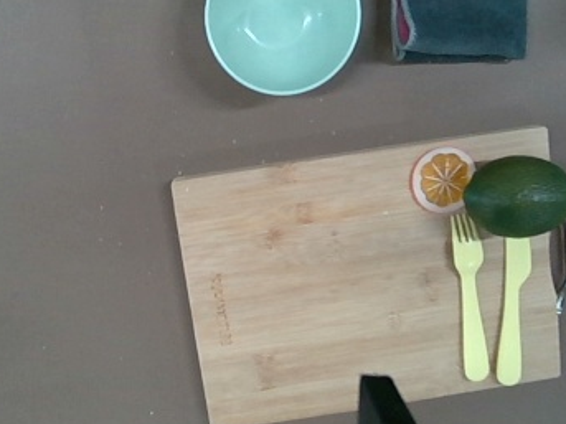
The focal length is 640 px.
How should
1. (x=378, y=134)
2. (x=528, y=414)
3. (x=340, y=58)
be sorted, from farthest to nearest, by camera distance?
(x=528, y=414) → (x=378, y=134) → (x=340, y=58)

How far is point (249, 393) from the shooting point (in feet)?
1.96

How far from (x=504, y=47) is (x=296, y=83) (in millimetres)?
178

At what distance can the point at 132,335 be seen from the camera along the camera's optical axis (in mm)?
583

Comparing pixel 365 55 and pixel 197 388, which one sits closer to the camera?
pixel 365 55

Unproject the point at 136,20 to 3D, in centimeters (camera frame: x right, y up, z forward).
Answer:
(-12.3, 16.1, 51.8)

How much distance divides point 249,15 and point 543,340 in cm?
39.6

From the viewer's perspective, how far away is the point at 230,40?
1.670 feet

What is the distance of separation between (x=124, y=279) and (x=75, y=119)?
5.89 inches

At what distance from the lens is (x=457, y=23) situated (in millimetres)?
524

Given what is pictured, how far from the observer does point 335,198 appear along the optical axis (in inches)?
22.11

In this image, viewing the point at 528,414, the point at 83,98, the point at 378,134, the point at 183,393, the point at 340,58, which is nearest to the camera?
the point at 340,58

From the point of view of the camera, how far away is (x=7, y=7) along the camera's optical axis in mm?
501

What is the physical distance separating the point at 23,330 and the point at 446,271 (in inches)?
15.11

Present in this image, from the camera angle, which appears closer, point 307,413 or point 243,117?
point 243,117

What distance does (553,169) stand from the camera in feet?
1.73

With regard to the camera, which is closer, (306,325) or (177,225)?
(177,225)

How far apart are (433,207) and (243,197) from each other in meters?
0.17

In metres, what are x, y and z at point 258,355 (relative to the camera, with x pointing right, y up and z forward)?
(-0.024, -0.129, 0.589)

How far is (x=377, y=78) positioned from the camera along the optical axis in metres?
0.55

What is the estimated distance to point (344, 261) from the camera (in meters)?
0.58

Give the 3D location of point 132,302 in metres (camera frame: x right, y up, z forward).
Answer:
(-0.136, -0.082, 0.576)

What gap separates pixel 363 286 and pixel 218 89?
0.22 metres
